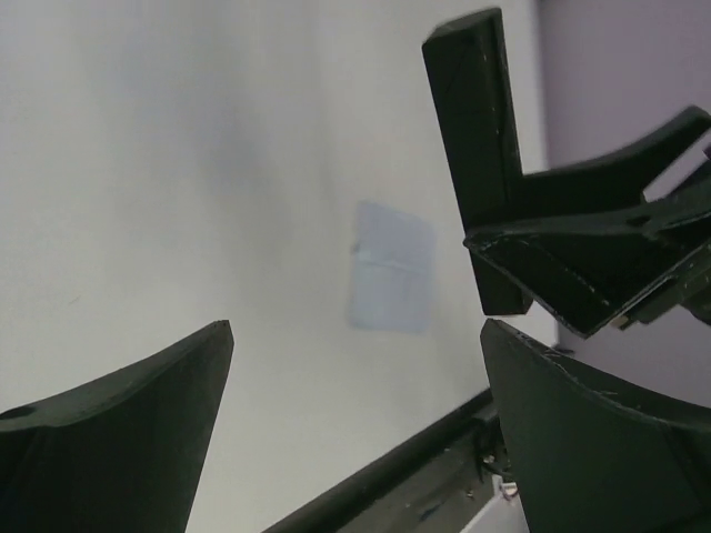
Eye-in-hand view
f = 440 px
| left/right shift for the case near (393, 294) | Right: 4 cm. |
| the case near (393, 294) depth along approach from the jaw tips | 21 cm. |
